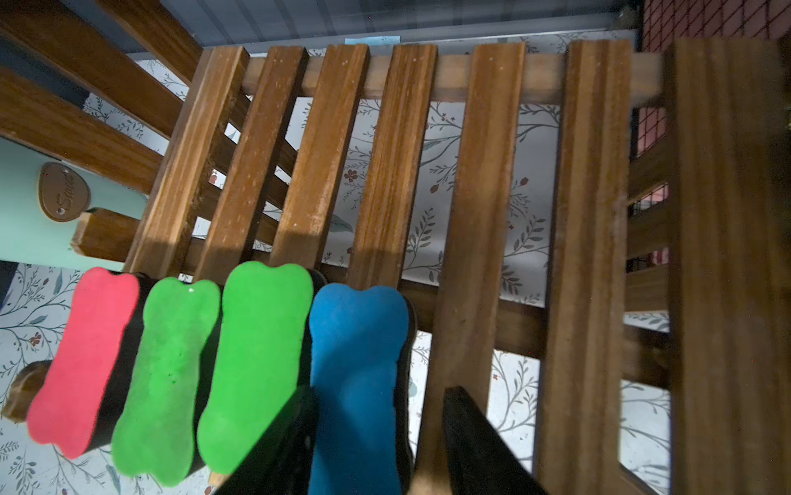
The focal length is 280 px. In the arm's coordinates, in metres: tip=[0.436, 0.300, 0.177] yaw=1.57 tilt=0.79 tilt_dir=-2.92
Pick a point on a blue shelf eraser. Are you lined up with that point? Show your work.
Blue shelf eraser: at (356, 342)
Spot straight below the gripper: (384, 400)
Gap right in the picture ≈ -0.010 m
Gap up in the picture ≈ 0.018 m
Picture right, in the arm's axes = (cos(yaw), sin(yaw)) = (cos(1.57), sin(1.57)) = (0.001, 1.000)
Picture up, in the arm's axes = (-sin(yaw), cos(yaw)) = (-1.000, 0.001)
Move = gap right × picture right + gap up × picture up = -0.010 × (0.001, 1.000) + 0.018 × (-1.000, 0.001) = (-0.018, -0.010) m
New position = tip + move = (0.436, 0.300) + (-0.018, -0.010) = (0.418, 0.290) m
Length of the move = √((-0.018)² + (-0.010)²) = 0.021 m
Lined up (within 0.02 m)? 0.021 ≥ 0.02, so no
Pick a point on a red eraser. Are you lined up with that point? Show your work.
Red eraser: at (85, 356)
Spot straight below the gripper: (384, 400)
Gap right in the picture ≈ -0.131 m
Gap up in the picture ≈ 0.011 m
Picture right, in the arm's axes = (cos(yaw), sin(yaw)) = (cos(1.57), sin(1.57)) = (0.001, 1.000)
Picture up, in the arm's axes = (-sin(yaw), cos(yaw)) = (-1.000, 0.001)
Move = gap right × picture right + gap up × picture up = -0.131 × (0.001, 1.000) + 0.011 × (-1.000, 0.001) = (-0.011, -0.131) m
New position = tip + move = (0.436, 0.300) + (-0.011, -0.131) = (0.425, 0.169) m
Length of the move = √((-0.011)² + (-0.131)²) = 0.131 m
Lined up (within 0.02 m)? 0.131 ≥ 0.02, so no
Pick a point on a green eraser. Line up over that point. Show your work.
Green eraser: at (166, 378)
Spot straight below the gripper: (384, 400)
Gap right in the picture ≈ -0.087 m
Gap up in the picture ≈ 0.005 m
Picture right, in the arm's axes = (cos(yaw), sin(yaw)) = (cos(1.57), sin(1.57)) = (0.001, 1.000)
Picture up, in the arm's axes = (-sin(yaw), cos(yaw)) = (-1.000, 0.001)
Move = gap right × picture right + gap up × picture up = -0.087 × (0.001, 1.000) + 0.005 × (-1.000, 0.001) = (-0.005, -0.087) m
New position = tip + move = (0.436, 0.300) + (-0.005, -0.087) = (0.431, 0.213) m
Length of the move = √((-0.005)² + (-0.087)²) = 0.087 m
Lined up before moving (within 0.02 m)? 0.087 ≥ 0.02, so no
